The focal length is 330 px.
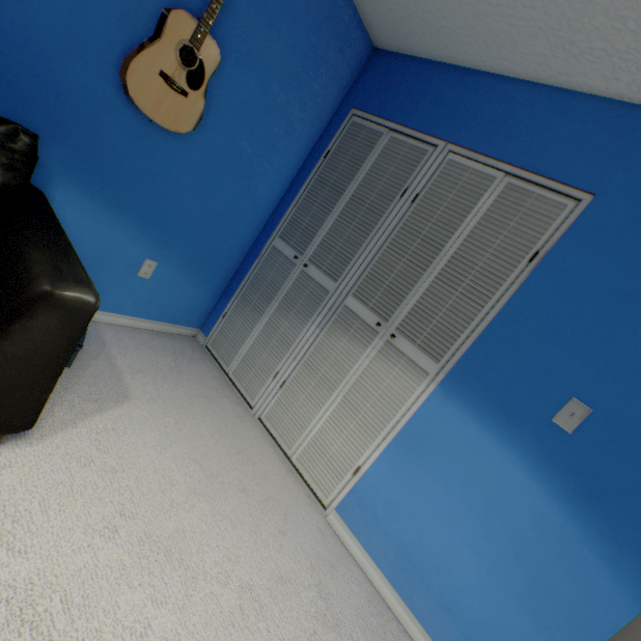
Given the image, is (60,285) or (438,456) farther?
(438,456)

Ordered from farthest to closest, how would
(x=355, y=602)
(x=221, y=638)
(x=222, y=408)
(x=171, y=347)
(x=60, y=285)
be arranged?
(x=171, y=347), (x=222, y=408), (x=355, y=602), (x=221, y=638), (x=60, y=285)

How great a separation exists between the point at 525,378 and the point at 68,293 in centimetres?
178

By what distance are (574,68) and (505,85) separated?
34cm

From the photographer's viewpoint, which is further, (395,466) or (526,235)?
(395,466)

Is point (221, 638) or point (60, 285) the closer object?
point (60, 285)

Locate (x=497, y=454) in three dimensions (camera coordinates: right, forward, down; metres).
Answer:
(0.80, 1.49, 0.61)

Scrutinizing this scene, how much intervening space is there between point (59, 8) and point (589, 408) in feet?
8.71

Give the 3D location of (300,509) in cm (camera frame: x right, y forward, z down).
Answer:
(-11, 181, 104)

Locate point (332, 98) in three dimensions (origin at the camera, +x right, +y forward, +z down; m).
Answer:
(0.08, 2.30, -1.54)

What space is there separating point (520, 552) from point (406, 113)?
238 cm

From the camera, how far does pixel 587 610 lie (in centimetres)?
124

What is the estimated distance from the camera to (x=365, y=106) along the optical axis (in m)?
2.24

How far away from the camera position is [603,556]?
4.09 feet

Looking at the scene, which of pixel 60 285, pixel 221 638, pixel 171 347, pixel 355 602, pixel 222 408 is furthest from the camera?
pixel 171 347

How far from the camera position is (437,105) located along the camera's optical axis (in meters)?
1.96

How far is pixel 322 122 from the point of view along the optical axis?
7.75 feet

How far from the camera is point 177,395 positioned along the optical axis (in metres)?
2.01

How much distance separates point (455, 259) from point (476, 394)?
0.70 meters

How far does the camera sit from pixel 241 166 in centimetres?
217

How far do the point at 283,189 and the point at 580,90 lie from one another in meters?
1.77

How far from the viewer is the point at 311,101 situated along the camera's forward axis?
2218mm

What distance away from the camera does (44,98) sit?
1.44 m
